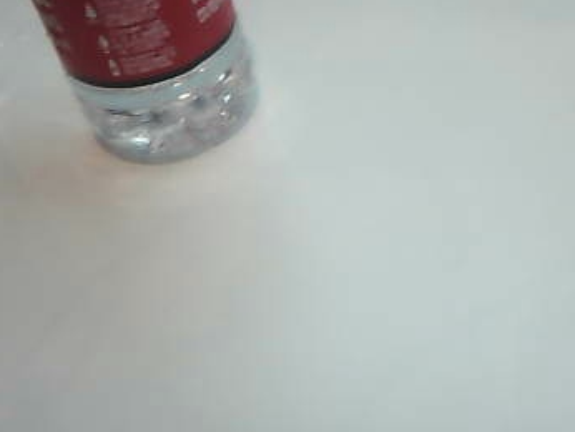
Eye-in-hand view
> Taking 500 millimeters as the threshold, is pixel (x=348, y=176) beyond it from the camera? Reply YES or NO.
NO.
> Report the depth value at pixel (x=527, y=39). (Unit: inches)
11.3 inches.
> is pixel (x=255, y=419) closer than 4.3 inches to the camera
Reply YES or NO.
NO.
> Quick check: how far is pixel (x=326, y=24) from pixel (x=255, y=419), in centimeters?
18.1 centimeters.
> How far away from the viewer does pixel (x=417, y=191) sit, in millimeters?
244 millimeters.
